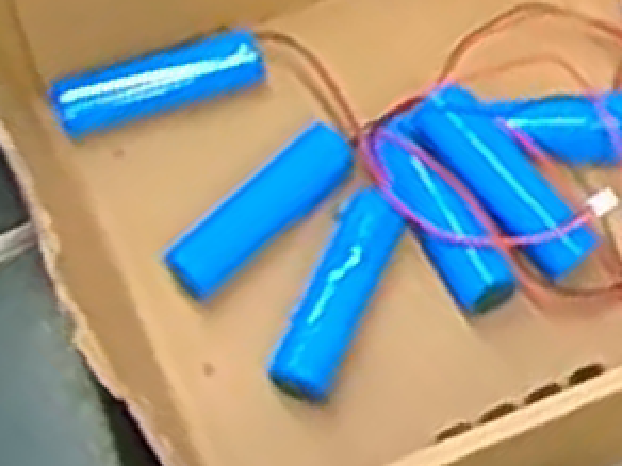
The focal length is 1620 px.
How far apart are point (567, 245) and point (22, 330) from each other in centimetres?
17.0

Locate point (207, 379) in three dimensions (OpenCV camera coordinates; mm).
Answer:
(-30, 43, 482)

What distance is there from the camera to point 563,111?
1.627 ft

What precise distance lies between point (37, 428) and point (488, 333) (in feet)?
0.456

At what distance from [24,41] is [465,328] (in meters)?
0.166

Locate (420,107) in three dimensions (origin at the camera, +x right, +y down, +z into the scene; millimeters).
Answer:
(33, -38, 490)

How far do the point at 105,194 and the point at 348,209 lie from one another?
0.263 feet

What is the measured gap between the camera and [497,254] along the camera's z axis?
0.477 metres

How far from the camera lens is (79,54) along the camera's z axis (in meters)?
0.528

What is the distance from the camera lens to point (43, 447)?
49.4 centimetres

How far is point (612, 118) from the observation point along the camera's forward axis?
1.612 feet

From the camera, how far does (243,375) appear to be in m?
0.484

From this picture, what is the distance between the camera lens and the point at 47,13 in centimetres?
51.3

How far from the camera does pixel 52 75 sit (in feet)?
1.729

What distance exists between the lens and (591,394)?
399mm

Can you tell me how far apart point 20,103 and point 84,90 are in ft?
0.072

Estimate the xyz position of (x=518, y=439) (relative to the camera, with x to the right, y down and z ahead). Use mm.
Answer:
(51, 51, 397)
